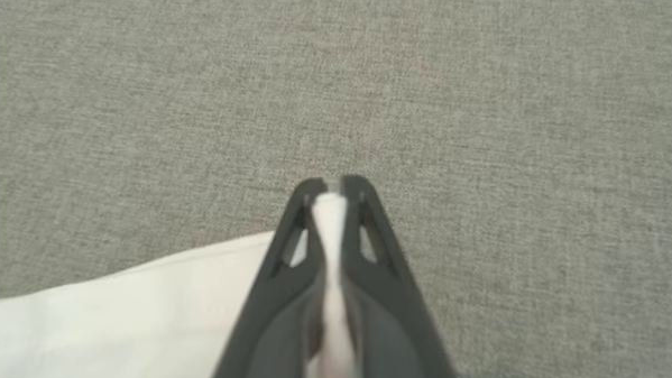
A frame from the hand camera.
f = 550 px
(1) Please compare the surface at (90, 275) and the surface at (178, 46) and say which is nearer to the camera.
Solution: the surface at (90, 275)
(2) How far does the camera sit from the surface at (571, 155)? A rough figure will do.
Solution: about 16 cm
(3) What's the range from the camera to the surface at (616, 107)? A rough figure will do.
Solution: about 16 cm
(4) What's the depth to the surface at (390, 105)? A rough figure will do.
Solution: about 17 cm
(5) distance camera the surface at (71, 130)
A rough figure will do.
Solution: about 17 cm
